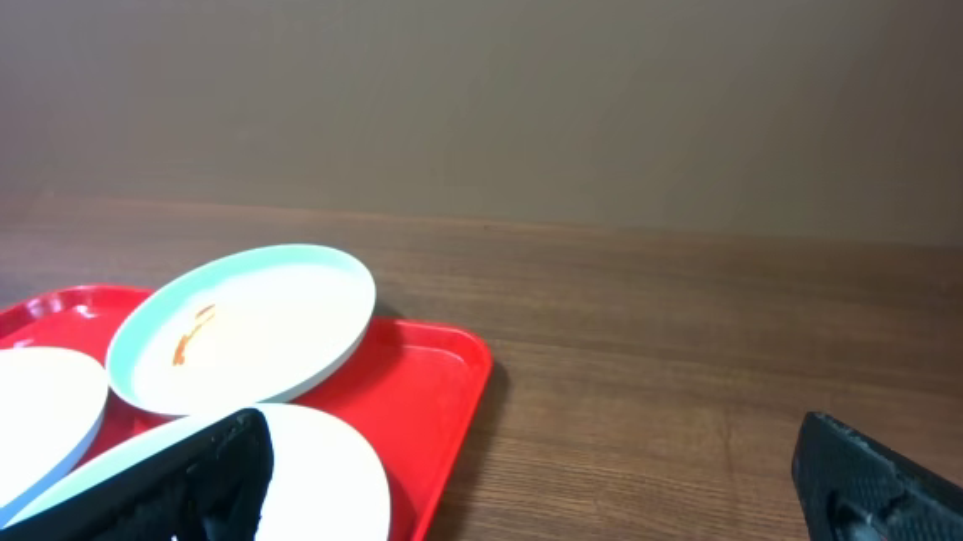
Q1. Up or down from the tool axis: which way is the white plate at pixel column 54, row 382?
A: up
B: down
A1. B

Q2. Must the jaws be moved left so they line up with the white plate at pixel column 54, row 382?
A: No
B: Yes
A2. B

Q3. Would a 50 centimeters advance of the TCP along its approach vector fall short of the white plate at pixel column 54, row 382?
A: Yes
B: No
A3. B

